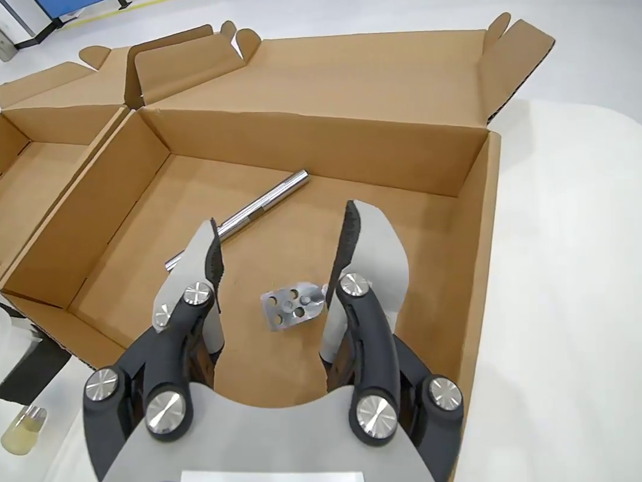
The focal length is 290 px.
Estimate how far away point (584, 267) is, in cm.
17.6
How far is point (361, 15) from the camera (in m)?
1.549
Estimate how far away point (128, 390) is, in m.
0.069
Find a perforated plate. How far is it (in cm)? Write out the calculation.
Location: (291, 306)
Edge pixels: (290, 287), (300, 322)
Size in the image = sqrt((300 - 290)**2 + (322 - 287)**2) = 36 px
Actual size ~ 2.4 cm
Distance = focal length * actual size / size in the image = 290 * 2.4 / 36 = 19.3 cm
